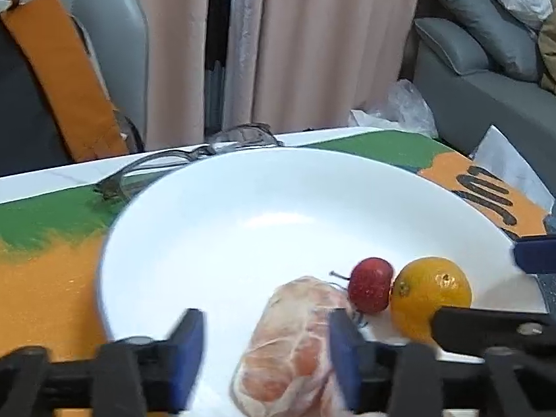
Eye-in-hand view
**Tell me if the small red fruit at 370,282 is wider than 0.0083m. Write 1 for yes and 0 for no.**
1

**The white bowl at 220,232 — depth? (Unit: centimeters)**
25.5cm.

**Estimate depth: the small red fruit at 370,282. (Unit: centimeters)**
22.6cm.

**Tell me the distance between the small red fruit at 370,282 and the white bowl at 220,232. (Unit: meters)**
0.082m.

